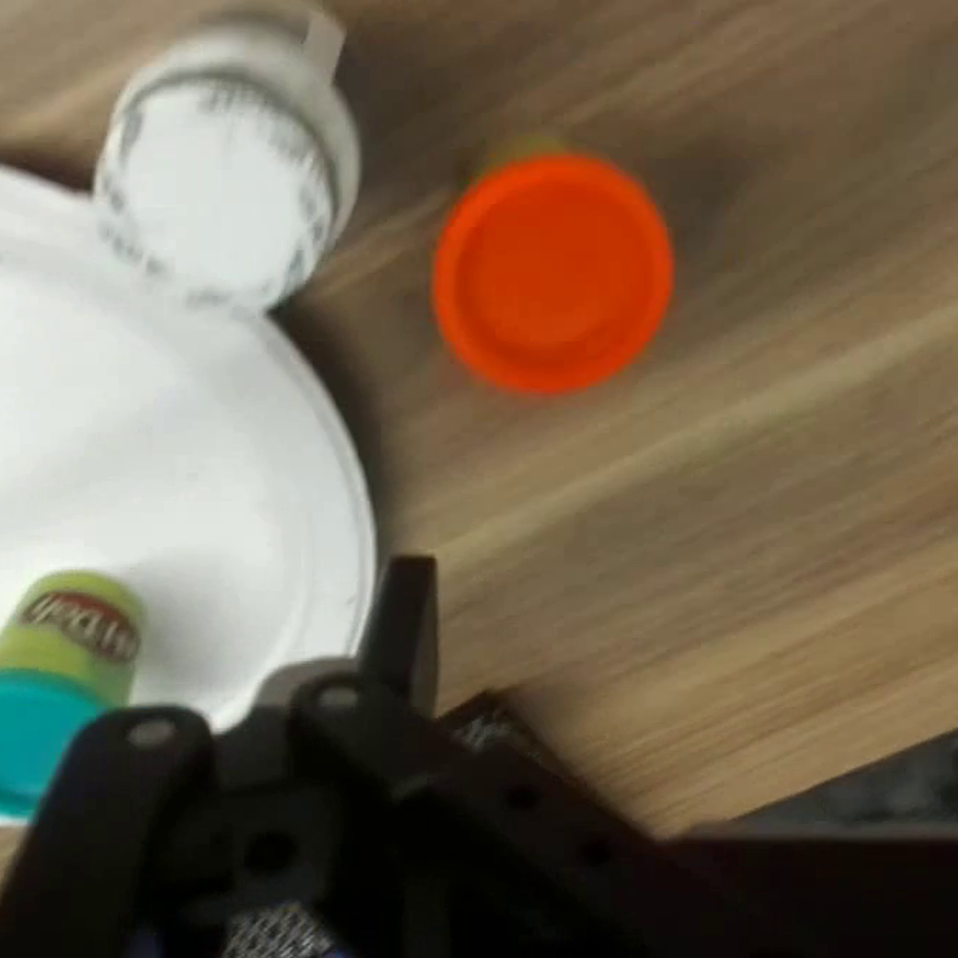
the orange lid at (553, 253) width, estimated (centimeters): 5.0
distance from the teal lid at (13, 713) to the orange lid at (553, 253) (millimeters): 184
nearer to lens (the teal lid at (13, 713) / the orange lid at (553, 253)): orange lid
